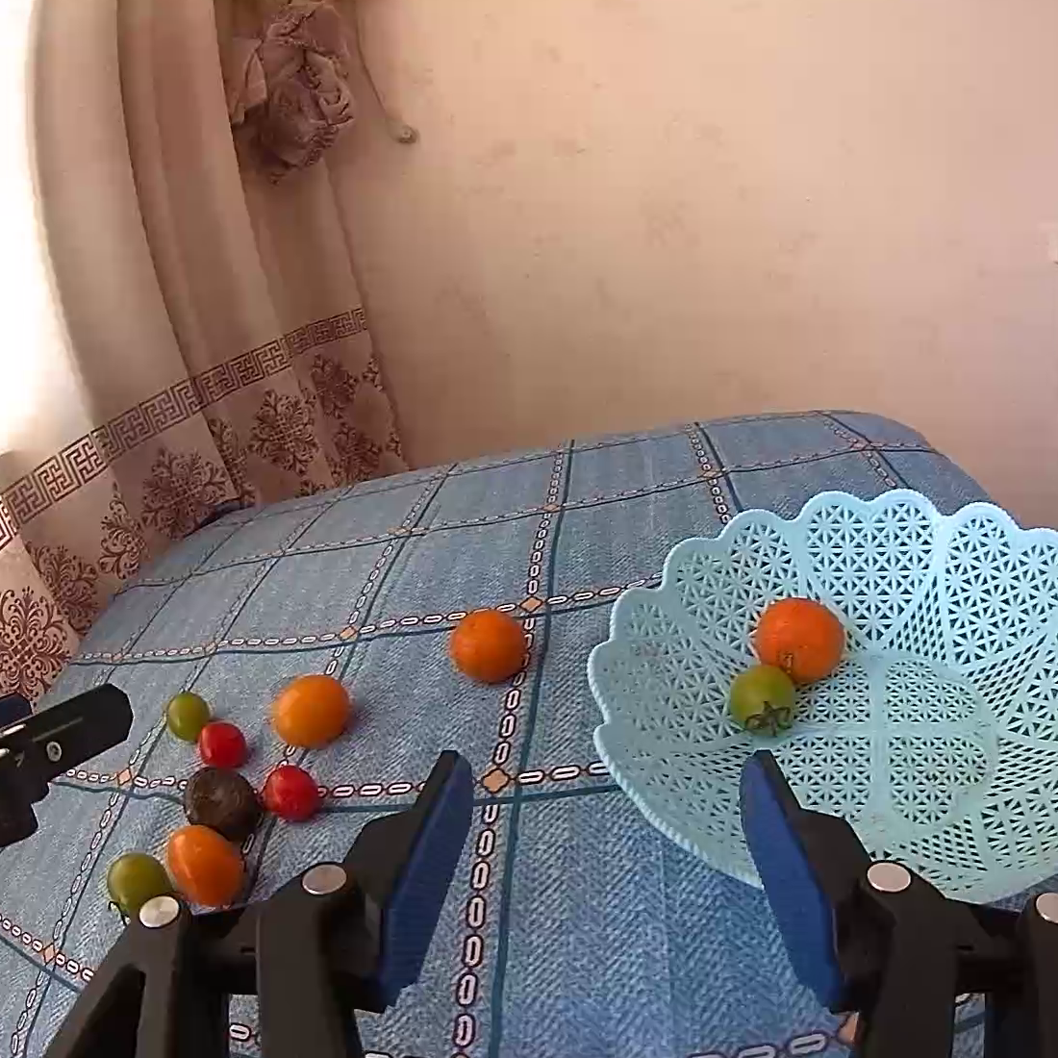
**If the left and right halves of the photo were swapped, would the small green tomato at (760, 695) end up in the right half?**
No

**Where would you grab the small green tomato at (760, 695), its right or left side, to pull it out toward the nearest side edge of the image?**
Right

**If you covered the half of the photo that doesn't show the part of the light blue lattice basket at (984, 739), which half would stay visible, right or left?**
Right

